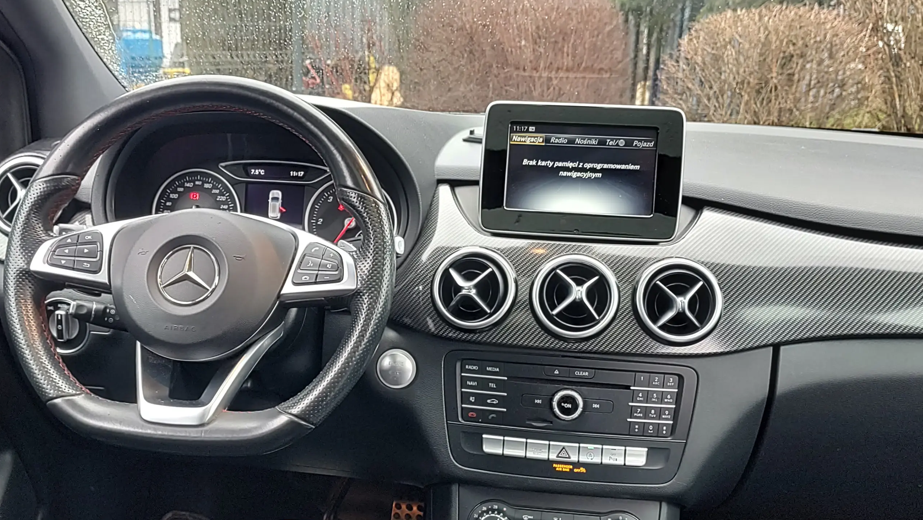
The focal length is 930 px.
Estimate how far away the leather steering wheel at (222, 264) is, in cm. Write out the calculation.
Endpoints: (3, 264), (394, 264)
Real size ≈ 36.8 cm
Size in pixels = 394 - 3 = 391 px
Depth = focal length × real size / size in pixels = 930 × 36.8 / 391 = 87.5 cm
